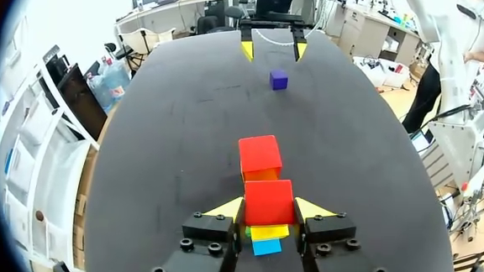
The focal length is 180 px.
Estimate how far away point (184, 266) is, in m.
0.050
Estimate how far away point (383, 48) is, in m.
1.623
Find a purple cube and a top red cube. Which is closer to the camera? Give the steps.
Purple cube: pixel (278, 75), depth ≈ 35.2 cm
Top red cube: pixel (261, 164), depth ≈ 12.9 cm
Depths: 12.9 < 35.2
Answer: top red cube
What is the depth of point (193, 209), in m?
0.211
